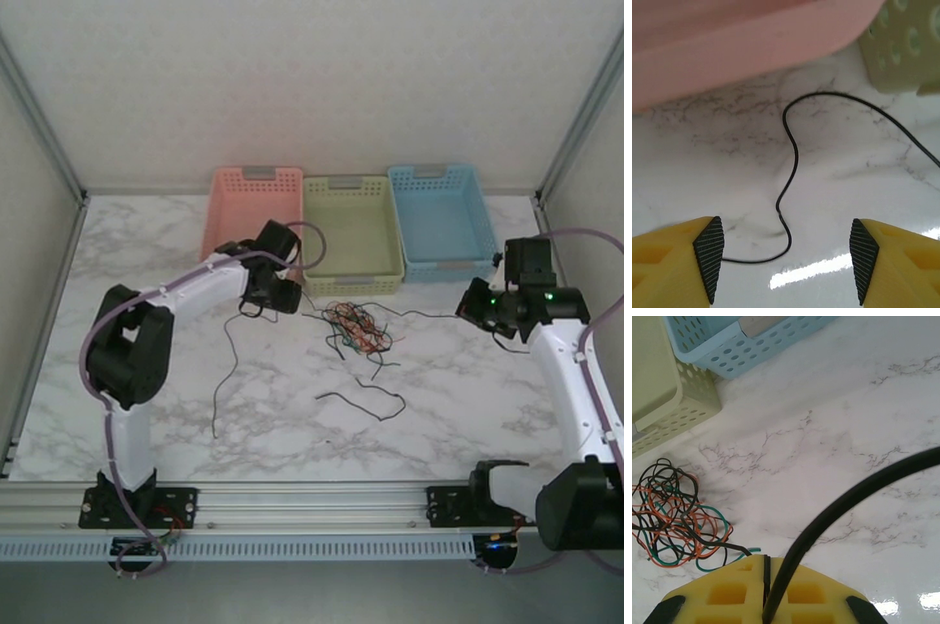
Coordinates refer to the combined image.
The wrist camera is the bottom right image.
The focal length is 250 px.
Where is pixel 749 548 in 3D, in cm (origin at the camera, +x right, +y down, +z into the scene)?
(-4.3, 9.1, 28.9)

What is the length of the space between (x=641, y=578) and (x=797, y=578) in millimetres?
361

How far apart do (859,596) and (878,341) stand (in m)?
0.253

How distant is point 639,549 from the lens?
0.341 meters

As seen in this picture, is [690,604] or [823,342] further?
[823,342]

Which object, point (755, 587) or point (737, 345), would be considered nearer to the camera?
point (755, 587)

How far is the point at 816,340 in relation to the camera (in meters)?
0.269

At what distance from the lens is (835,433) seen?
26.2 cm

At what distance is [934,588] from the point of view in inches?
9.21

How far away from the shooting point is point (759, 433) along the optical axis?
28.8 cm

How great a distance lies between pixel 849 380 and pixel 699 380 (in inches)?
6.19

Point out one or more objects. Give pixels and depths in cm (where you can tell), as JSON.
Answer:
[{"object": "thin black strand", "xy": [868, 486]}, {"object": "blue basket", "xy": [746, 335], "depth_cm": 20.6}]

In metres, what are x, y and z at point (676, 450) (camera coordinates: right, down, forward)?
(-0.145, -0.026, 0.323)

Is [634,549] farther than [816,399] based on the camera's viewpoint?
Yes

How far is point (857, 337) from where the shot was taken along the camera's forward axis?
0.843 ft

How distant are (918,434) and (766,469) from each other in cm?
15.3

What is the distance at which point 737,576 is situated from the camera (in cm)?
7.3

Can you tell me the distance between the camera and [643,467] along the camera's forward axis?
0.341 m
